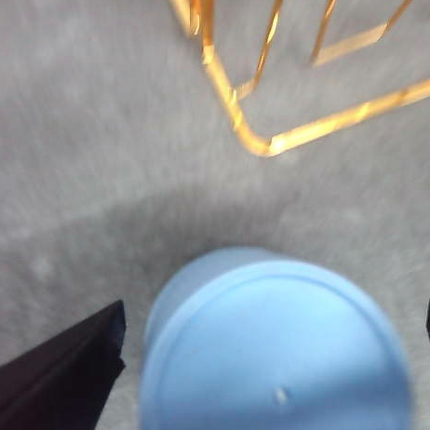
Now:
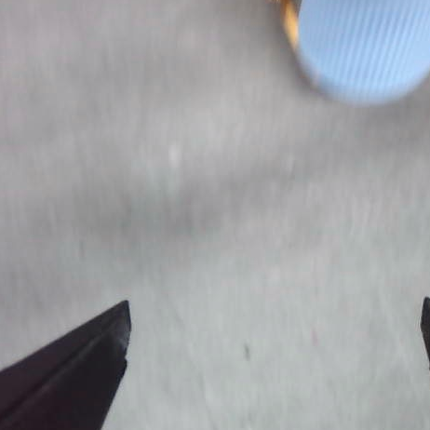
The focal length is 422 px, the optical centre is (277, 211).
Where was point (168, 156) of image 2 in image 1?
[32, 273]
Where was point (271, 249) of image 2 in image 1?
hidden
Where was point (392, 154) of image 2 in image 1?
[358, 255]
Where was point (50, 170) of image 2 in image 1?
out of view
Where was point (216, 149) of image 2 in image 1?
[108, 258]
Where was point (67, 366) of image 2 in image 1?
on the gripper
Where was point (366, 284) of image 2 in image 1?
out of view
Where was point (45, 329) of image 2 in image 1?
out of view
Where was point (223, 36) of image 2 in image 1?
[121, 96]
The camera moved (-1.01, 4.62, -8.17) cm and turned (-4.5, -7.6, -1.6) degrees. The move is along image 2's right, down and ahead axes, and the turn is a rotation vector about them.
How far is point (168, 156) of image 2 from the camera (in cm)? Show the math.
In image 1: (32, 273)
Lens distortion: small
With the camera's turn undone = (32, 273) rotated by (4.5, 7.6, 1.6) degrees = (102, 231)
Disparity in y = 231 - 156 = 75 px
Pixels from centre = 231 - 211 = 20 px
Depth = (focal length × move down - pixels from centre × move ahead) / disparity = (422 × 4.62 - 20 × (-8.17)) / 75 = (1949.64 - (-163.4)) / 75 = 2113.04 / 75 = 28.2 cm
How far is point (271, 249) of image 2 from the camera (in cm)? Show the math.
In image 1: hidden, so can't triangulate
Depth ≈ 27.7 cm
